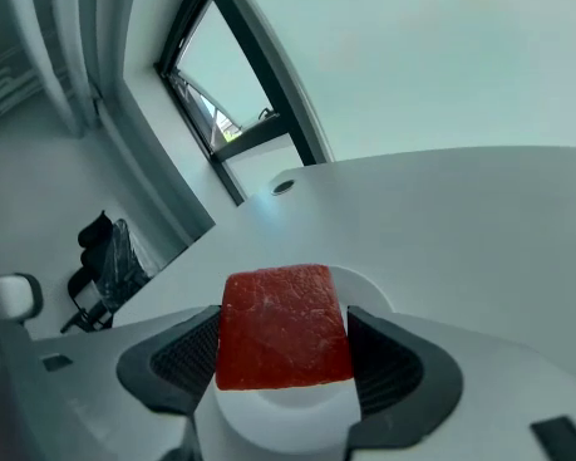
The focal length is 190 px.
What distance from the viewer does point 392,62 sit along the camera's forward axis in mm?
418

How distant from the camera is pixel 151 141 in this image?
123.1cm

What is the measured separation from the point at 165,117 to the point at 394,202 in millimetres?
1544

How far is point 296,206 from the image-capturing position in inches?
13.65

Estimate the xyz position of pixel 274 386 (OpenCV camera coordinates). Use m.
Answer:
(-0.005, 0.064, 0.067)

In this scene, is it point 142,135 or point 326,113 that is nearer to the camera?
point 326,113

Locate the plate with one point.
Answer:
[280,418]

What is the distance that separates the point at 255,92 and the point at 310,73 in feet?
1.654

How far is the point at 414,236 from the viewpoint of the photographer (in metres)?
0.180

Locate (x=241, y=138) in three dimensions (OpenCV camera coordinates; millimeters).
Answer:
(-273, -540, 1021)

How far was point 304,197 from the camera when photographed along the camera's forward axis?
14.18 inches

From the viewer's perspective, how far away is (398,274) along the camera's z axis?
0.525 ft

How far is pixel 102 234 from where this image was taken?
1.029 m

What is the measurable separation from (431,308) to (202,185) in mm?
1509

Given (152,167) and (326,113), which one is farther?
(152,167)

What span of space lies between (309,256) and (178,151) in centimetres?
141.0

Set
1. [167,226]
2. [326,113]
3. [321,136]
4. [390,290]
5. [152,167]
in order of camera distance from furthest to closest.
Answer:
1. [167,226]
2. [152,167]
3. [321,136]
4. [326,113]
5. [390,290]

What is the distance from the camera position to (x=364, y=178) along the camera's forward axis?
31.6 cm
